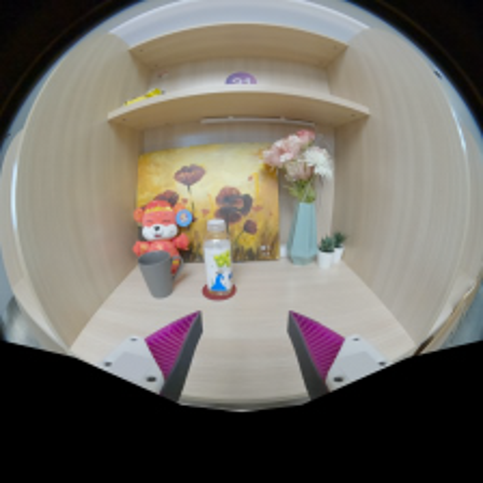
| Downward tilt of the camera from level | 20 deg |
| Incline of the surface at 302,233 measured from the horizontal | 82 deg |
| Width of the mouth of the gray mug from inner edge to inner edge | 8.1 cm |
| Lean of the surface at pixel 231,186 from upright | 12 deg |
